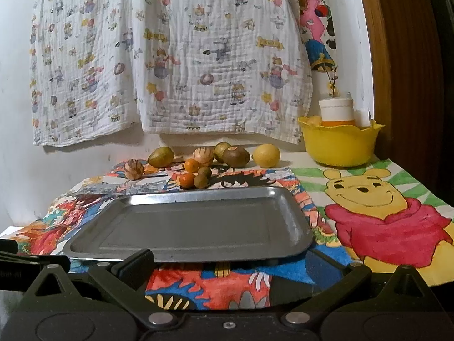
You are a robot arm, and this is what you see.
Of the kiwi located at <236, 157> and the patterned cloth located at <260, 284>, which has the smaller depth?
patterned cloth
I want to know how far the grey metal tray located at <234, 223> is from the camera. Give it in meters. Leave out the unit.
0.311
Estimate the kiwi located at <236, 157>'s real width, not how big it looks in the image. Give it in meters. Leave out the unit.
0.066
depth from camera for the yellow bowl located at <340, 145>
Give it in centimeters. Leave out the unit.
44.0
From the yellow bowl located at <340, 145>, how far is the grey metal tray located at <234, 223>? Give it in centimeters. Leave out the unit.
29.3
